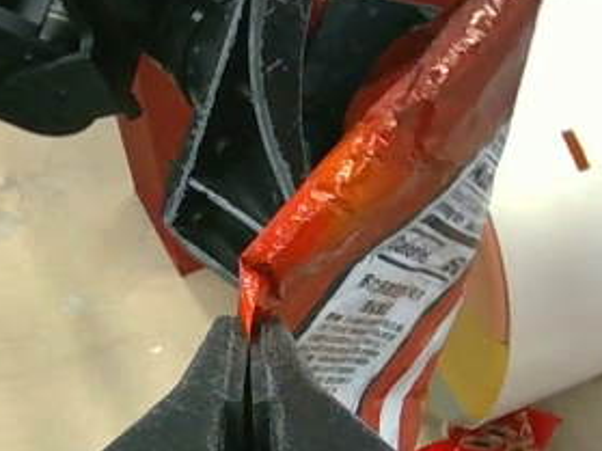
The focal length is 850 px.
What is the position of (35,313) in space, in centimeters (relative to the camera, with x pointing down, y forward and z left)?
(7.1, 66.6, 21.2)

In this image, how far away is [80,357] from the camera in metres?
0.639

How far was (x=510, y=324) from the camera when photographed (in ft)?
1.391

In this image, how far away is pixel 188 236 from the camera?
307 millimetres

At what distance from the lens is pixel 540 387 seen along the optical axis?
1.566 ft

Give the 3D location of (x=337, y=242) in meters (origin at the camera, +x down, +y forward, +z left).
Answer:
(0.003, 0.156, -0.007)

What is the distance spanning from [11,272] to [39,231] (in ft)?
0.152

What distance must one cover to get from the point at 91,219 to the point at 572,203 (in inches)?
17.28

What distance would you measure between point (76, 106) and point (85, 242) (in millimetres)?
343

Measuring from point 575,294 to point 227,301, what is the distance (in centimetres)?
30.7

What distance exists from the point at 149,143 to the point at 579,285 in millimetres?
291

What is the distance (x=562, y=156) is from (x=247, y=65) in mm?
206

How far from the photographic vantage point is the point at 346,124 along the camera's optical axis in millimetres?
332

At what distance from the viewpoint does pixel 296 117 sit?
0.927 feet

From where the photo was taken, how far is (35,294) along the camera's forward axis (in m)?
0.677

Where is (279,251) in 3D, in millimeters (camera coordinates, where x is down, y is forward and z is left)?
(4, 145, 4)

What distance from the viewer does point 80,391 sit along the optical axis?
2.031 ft

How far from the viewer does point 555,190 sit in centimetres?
41.9
